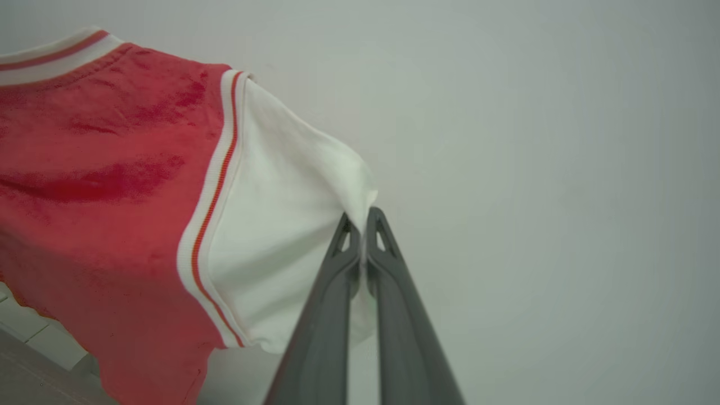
<question>Compared with pixel 409,235, is pixel 460,63 closer to the camera? (Y/N)</question>
<answer>Y</answer>
<question>Report the depth value at the pale wall at 534,168. I need it in centimeters.</question>
<answer>18.6</answer>
<question>How far is pixel 500,337 from where the picture was taken in centimeters?</question>
<answer>30.9</answer>
<question>How much distance separates the camera from pixel 550,342 in centimeters?</question>
<answer>30.7</answer>
